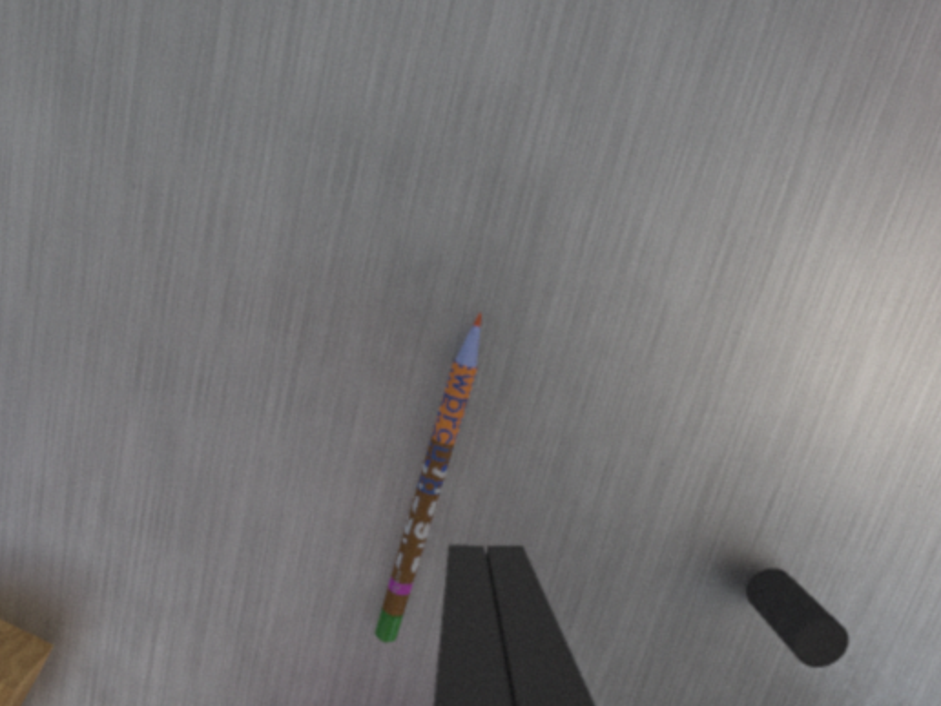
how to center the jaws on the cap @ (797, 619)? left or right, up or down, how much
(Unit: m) 0.089 meters to the right / 0.036 meters down
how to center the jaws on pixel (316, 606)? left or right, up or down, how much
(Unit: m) 0.047 meters to the left / 0.046 meters down
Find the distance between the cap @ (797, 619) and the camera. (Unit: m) 0.174 meters
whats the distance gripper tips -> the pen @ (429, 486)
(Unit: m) 0.053 meters
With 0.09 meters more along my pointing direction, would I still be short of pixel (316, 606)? no
